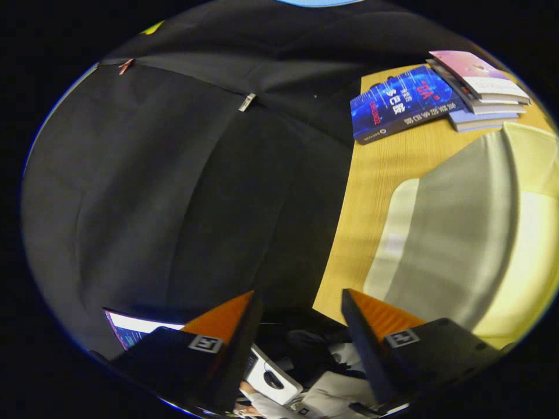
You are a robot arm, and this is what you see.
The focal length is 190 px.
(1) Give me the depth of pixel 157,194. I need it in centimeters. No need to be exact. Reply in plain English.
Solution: Close to 55 centimeters.
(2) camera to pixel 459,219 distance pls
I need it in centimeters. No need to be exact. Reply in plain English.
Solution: It's roughly 16 centimeters from the lens.
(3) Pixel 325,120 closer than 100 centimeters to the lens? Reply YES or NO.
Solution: YES.
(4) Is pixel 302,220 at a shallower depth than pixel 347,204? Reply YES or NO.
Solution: NO.
